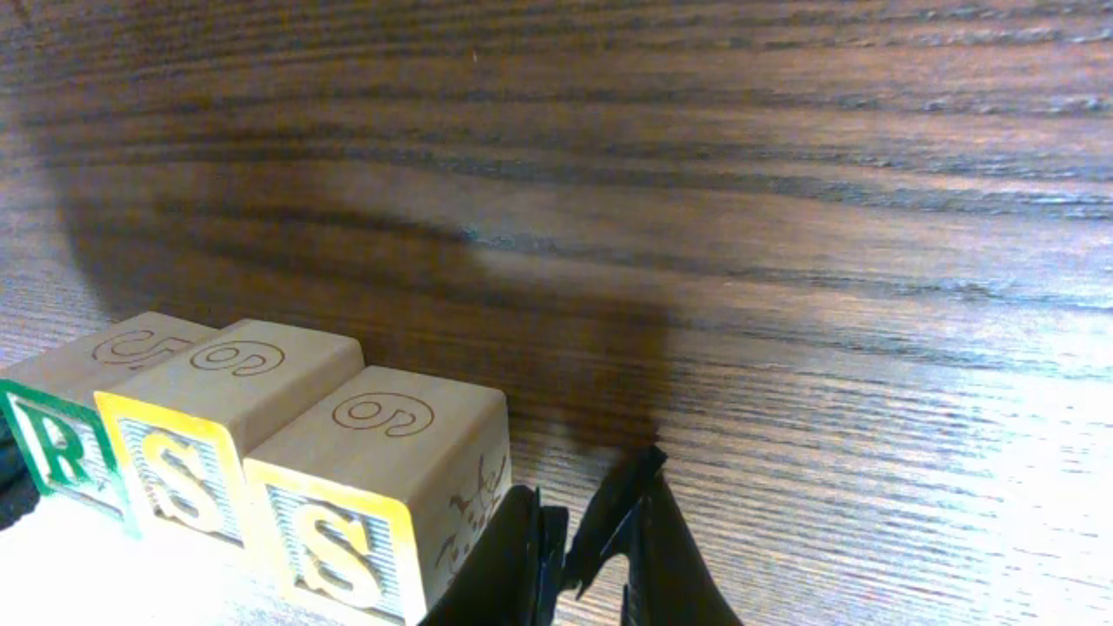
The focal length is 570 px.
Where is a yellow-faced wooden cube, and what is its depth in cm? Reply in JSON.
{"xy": [199, 409], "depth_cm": 8.7}
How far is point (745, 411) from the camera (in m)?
0.087
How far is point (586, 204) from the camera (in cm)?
8.4
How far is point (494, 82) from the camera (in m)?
0.082
